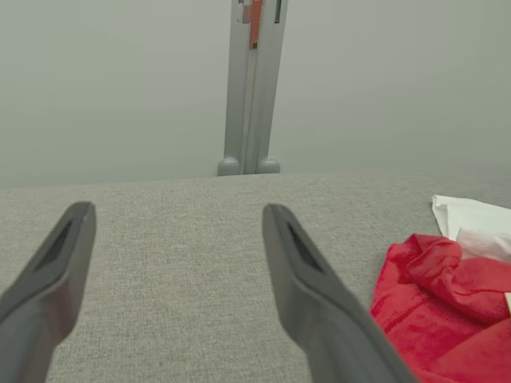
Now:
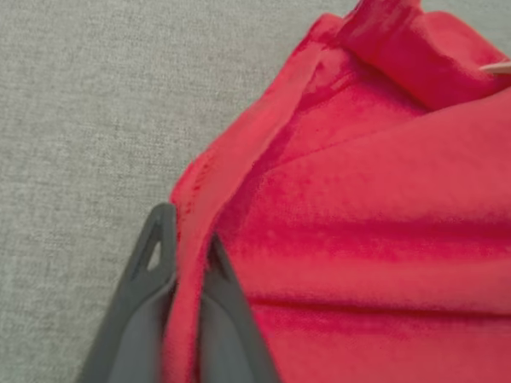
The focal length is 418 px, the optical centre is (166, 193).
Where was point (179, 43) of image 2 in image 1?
[134, 353]
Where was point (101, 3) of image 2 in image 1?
hidden
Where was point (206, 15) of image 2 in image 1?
[153, 315]
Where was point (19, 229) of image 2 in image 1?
out of view
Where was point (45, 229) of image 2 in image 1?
out of view
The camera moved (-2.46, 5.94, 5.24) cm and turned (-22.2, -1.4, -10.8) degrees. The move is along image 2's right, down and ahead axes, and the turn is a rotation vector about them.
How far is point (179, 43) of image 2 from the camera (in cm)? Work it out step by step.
Same point in image 1: (134, 353)
Lens distortion: small
Without the rotation = (134, 353) rotated by (22.2, 1.4, 10.8) degrees = (133, 177)
Shift in y = 177 - 43 = 134 px
Pixels from centre = 177 - 193 = -16 px
Depth = (focal length * move down - pixels from centre * move ahead) / shift = (418 * 5.94 - (-16) * 5.24) / 134 = (2482.92 - (-83.84)) / 134 = 2566.76 / 134 = 19.2 cm
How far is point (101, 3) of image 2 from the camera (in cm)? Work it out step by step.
Same point in image 1: hidden, so can't triangulate
Estimated depth: about 20.2 cm
